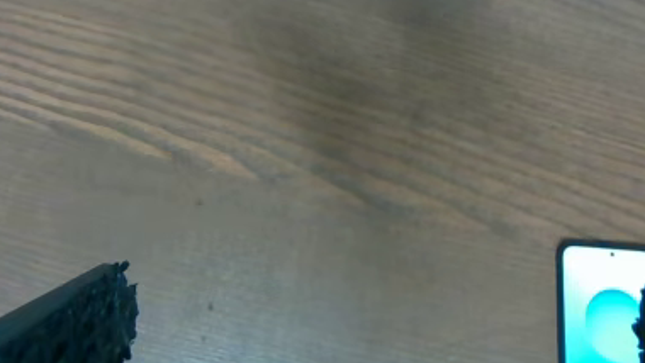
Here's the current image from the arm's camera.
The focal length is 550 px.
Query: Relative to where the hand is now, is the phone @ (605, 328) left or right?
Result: right
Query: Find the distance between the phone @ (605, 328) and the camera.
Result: 14.3 inches
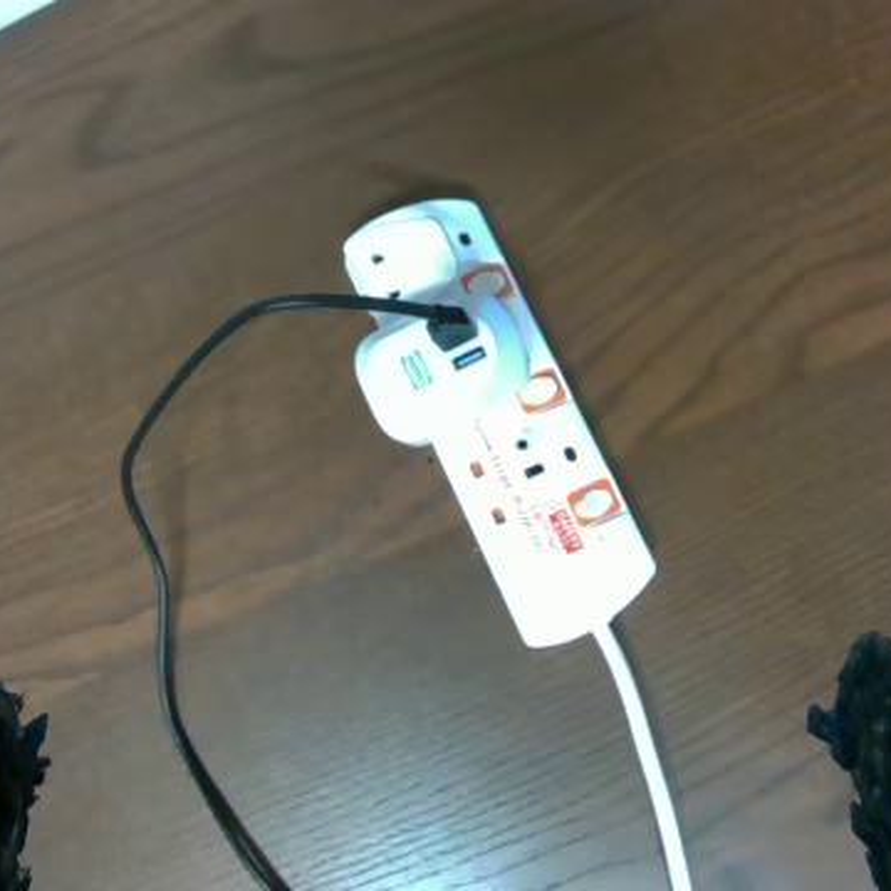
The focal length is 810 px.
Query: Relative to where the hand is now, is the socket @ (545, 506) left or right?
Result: right
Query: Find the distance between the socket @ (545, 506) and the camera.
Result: 13.7 inches
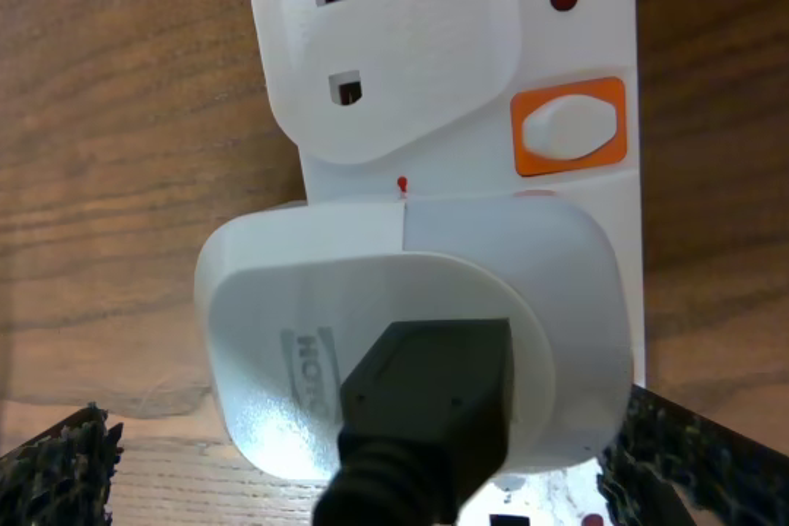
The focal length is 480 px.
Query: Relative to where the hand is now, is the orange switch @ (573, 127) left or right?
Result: right
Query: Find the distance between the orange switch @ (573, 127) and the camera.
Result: 3.4 inches
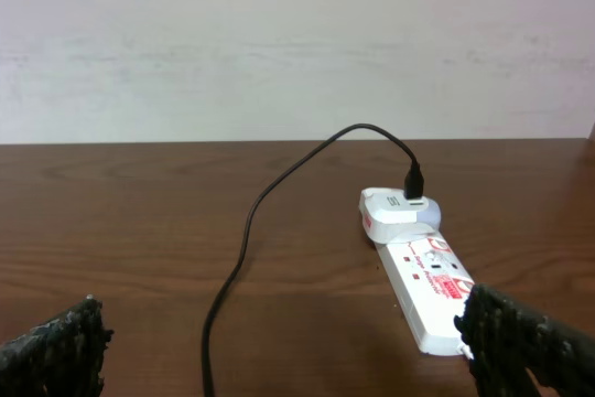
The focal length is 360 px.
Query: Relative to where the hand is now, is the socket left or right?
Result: right
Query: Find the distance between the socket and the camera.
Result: 11.6 inches
